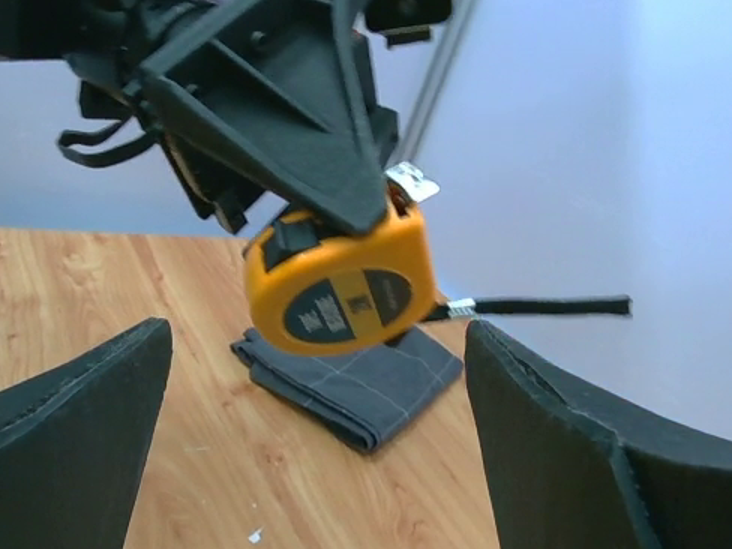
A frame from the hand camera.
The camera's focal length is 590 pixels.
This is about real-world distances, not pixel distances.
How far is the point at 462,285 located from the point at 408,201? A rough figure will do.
792 mm
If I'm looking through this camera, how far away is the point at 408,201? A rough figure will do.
158 mm
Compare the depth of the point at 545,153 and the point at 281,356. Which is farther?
the point at 545,153
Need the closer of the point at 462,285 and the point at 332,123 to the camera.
the point at 332,123
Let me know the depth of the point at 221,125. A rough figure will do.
163 mm
